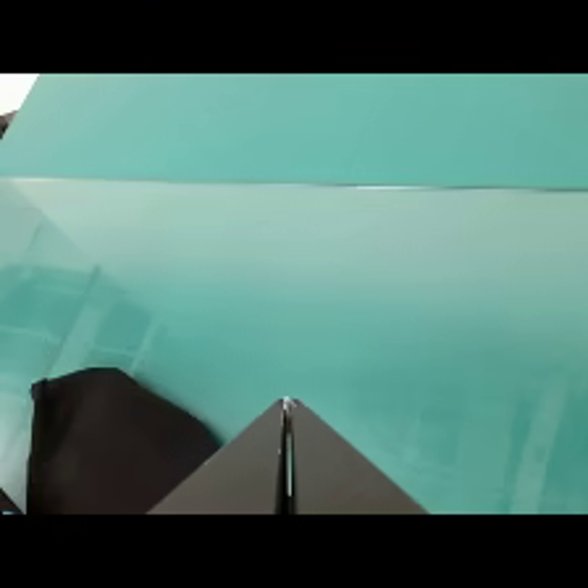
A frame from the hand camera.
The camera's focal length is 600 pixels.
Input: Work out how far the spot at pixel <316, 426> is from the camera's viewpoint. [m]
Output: The camera is 0.145 m from the spot at pixel <316, 426>.
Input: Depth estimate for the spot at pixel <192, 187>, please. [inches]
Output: The camera is 31.6 in from the spot at pixel <192, 187>.
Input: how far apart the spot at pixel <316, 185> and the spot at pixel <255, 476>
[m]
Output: Estimated: 0.640 m.
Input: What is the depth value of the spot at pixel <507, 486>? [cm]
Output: It's about 48.5 cm away.
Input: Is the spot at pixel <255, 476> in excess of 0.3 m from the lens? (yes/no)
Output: No.
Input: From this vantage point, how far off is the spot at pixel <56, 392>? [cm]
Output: 68.4 cm or so.
